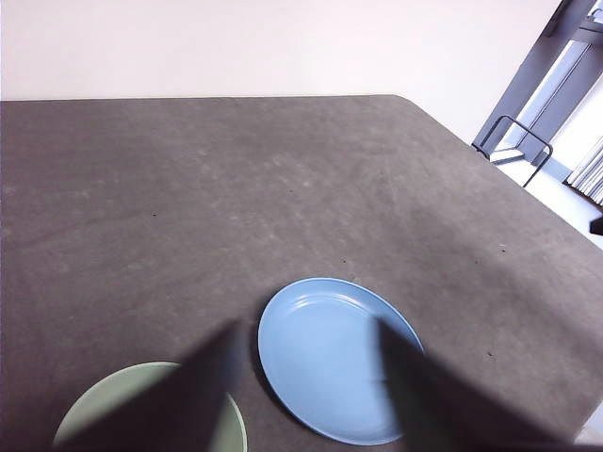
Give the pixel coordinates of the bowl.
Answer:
(89, 418)

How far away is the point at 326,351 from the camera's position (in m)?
0.483

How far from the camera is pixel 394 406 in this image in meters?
0.099

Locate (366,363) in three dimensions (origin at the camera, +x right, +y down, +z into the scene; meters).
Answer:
(0.066, 0.156, 0.489)

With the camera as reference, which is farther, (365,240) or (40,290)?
(365,240)

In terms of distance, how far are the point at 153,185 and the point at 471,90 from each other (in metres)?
1.159

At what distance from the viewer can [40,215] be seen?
0.500 meters

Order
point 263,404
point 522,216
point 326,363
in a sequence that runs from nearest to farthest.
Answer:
point 263,404
point 326,363
point 522,216

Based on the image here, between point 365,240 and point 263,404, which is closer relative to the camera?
point 263,404

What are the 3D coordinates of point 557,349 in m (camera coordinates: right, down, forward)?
(0.362, 0.180, 0.626)

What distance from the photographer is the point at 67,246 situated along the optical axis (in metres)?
0.481

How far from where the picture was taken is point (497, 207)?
2.946ft

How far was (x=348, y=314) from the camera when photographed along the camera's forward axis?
1.764ft

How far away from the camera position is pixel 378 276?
618 millimetres

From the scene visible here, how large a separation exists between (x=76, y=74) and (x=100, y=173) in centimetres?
19.5

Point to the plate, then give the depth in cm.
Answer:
(325, 362), 47.3 cm

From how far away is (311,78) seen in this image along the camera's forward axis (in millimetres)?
961

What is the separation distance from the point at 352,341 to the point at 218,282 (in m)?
0.175

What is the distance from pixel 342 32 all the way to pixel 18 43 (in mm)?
601
